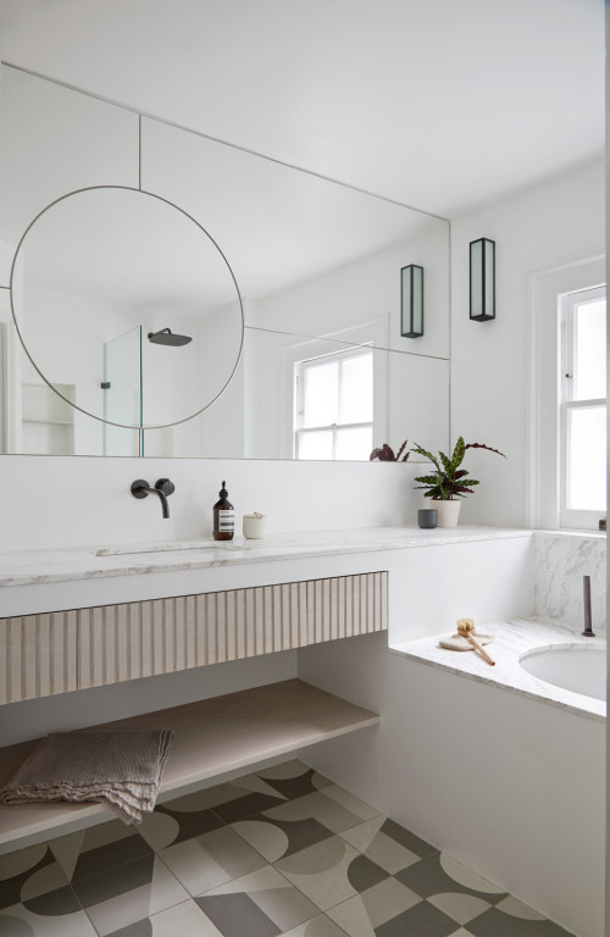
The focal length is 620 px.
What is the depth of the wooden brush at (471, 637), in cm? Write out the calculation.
Opposite edges: (465, 618), (490, 666)
Physical span parallel to the image plane ≈ 18.0 cm
Span in pixels = √((490 - 465)² + (666 - 618)²) = 54 px
Distance from the camera = focal length · physical span / span in pixels = 620 · 18.0 / 54 = 206.7 cm
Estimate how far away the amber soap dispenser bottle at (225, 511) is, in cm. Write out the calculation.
Opposite edges: (224, 481), (223, 541)
Physical span parallel to the image plane ≈ 19.9 cm
Span in pixels = √((224 - 223)² + (541 - 481)²) = 60 px
Distance from the camera = focal length · physical span / span in pixels = 620 · 19.9 / 60 = 205.6 cm
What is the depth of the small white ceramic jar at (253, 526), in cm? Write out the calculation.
Opposite edges: (255, 512), (255, 540)
Physical span parallel to the image plane ≈ 9.7 cm
Span in pixels = 540 - 512 = 28 px
Distance from the camera = focal length · physical span / span in pixels = 620 · 9.7 / 28 = 214.8 cm
